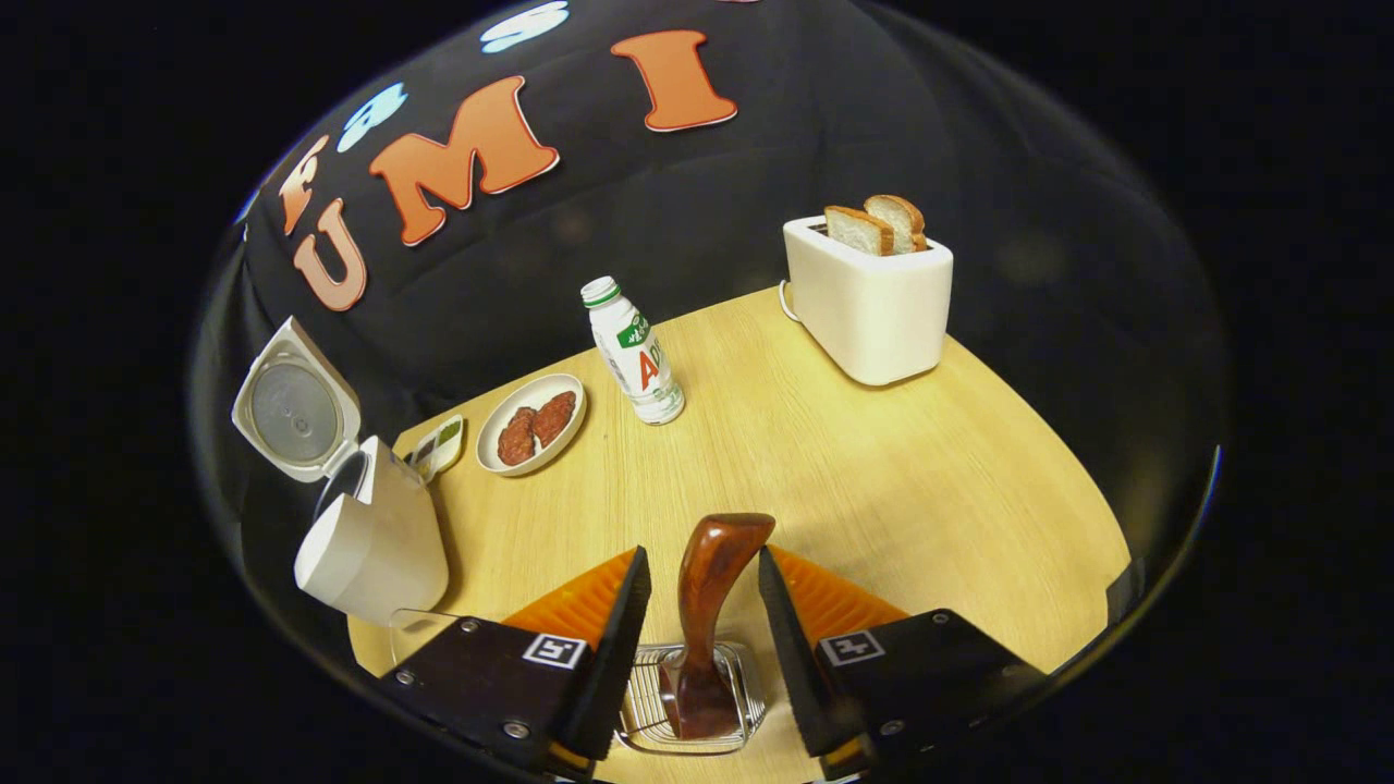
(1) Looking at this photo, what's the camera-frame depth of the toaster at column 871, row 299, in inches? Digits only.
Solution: 11
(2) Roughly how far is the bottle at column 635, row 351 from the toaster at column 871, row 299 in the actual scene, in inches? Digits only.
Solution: 9
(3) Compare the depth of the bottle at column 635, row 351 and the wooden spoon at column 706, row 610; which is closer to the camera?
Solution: wooden spoon
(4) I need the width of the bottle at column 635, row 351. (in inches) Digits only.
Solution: 2
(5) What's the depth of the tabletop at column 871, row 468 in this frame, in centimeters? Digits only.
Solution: 28
